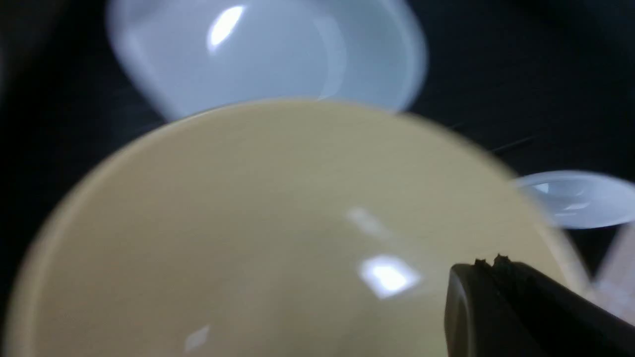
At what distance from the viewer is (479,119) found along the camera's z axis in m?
0.268

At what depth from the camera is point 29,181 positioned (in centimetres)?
22.2

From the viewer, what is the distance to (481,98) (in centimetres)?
26.9

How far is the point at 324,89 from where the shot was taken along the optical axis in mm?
243

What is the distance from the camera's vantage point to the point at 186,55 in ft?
0.751

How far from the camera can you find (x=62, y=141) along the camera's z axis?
0.736 ft

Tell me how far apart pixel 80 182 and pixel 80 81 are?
0.165ft

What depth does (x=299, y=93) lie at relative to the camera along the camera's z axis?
23.8 cm

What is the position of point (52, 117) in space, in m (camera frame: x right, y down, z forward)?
(-0.132, -0.033, 0.223)

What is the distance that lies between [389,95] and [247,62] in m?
0.080

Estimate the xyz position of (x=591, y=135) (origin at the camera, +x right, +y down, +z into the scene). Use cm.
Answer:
(17.0, -3.0, 28.2)

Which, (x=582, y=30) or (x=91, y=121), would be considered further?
(x=582, y=30)

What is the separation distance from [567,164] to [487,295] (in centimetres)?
21.8

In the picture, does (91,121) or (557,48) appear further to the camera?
(557,48)

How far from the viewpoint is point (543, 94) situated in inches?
10.89

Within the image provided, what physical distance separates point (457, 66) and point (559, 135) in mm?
78

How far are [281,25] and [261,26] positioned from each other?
11mm

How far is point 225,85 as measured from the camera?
0.231 metres

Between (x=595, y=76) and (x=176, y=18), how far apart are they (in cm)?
25.2

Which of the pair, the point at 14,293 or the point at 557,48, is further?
the point at 557,48

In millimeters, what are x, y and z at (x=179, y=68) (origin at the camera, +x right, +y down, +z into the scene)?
(-71, -59, 229)
